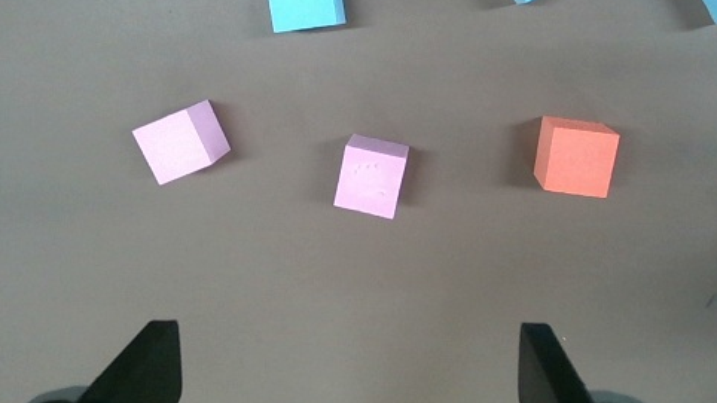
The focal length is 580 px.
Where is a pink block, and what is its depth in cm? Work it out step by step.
Location: (180, 143)
Opposite edges: (146, 158), (220, 127)
Size in pixels = sqrt((220 - 146)^2 + (158 - 127)^2) = 80 px
Physical size: about 7.9 cm
Depth = focal length * physical size / size in pixels = 580 * 7.9 / 80 = 57.3 cm
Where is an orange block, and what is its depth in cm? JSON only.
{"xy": [577, 150], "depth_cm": 53.4}
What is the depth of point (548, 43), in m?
0.58
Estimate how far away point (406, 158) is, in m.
0.61
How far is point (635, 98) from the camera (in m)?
0.58
